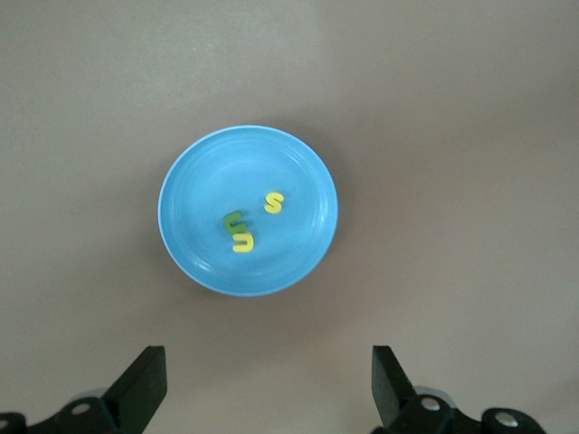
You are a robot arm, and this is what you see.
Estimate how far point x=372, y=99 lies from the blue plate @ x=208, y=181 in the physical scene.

About 207 millimetres, straight-line.

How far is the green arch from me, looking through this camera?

410 millimetres from the camera.

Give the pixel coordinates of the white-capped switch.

I can't spot any white-capped switch.

